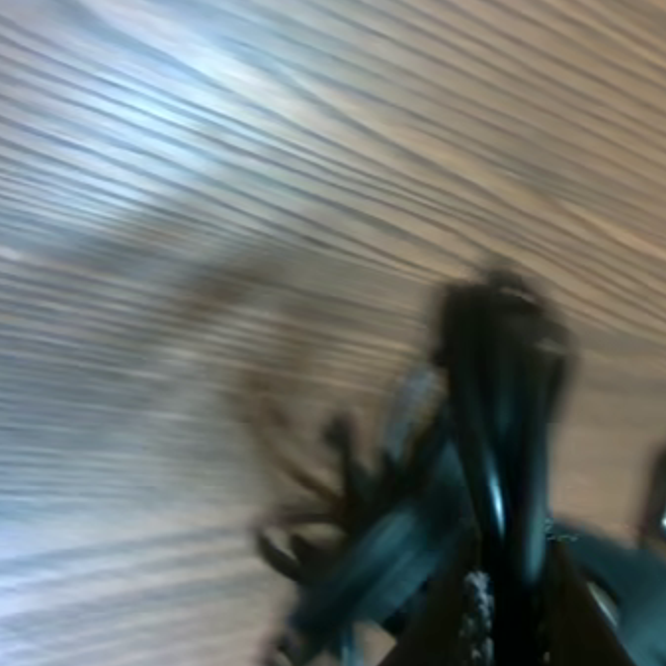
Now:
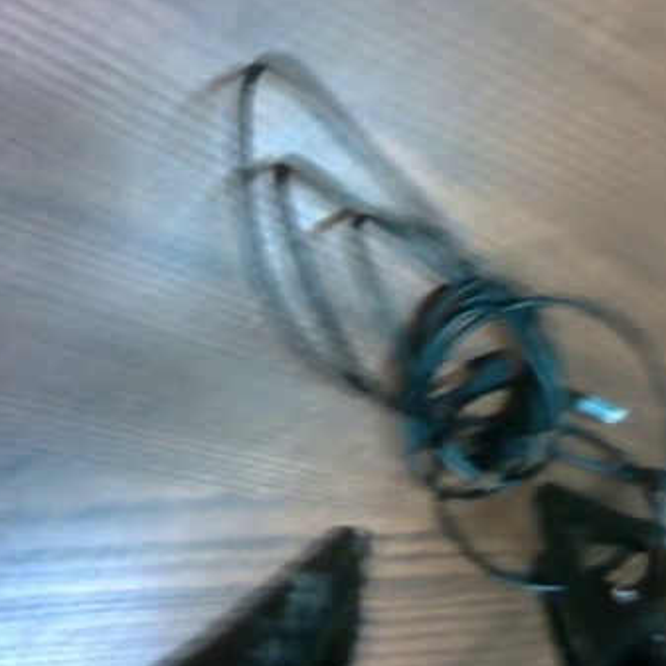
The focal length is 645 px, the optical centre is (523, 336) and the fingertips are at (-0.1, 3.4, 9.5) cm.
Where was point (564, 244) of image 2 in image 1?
[454, 158]
